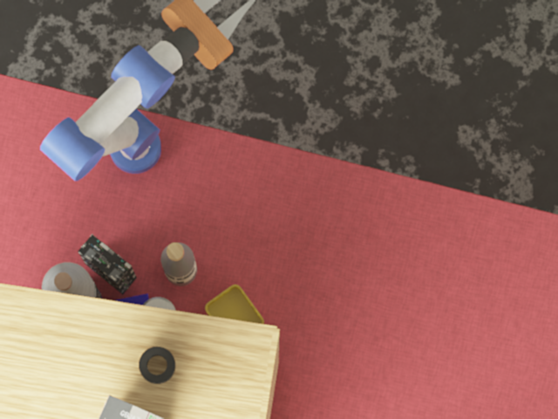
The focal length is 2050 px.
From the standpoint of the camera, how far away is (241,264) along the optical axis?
382.0 centimetres

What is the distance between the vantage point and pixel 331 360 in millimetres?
3789

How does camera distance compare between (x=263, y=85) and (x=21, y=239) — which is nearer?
(x=21, y=239)

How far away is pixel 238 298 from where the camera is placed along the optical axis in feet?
12.484

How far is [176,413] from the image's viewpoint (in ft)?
10.602

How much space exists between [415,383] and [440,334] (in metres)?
0.102

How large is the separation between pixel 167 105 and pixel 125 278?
1019mm

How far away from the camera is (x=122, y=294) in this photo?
3806 mm

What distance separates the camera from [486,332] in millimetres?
3799

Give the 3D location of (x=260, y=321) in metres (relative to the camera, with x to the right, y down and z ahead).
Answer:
(-0.035, 0.208, 3.798)

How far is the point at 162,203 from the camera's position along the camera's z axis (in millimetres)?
3839

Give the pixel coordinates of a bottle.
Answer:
(179, 264)

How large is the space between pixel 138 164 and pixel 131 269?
0.231 m

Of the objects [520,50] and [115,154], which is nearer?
[115,154]

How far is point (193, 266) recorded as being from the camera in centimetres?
369.3

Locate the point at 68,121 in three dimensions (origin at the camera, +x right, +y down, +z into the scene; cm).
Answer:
(-35.2, -14.6, 342.1)

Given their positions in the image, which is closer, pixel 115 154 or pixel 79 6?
pixel 115 154

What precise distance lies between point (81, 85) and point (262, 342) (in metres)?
1.560
